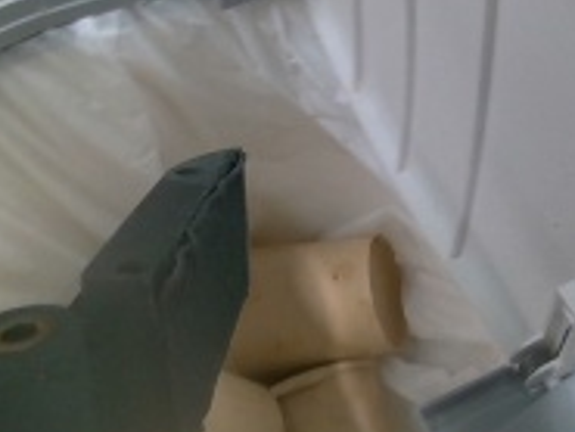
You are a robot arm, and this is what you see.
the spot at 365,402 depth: 0.312 meters
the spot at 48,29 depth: 0.220 meters
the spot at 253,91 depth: 0.251 meters
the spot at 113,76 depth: 0.237 meters
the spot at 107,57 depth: 0.232 meters
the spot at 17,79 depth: 0.227 meters
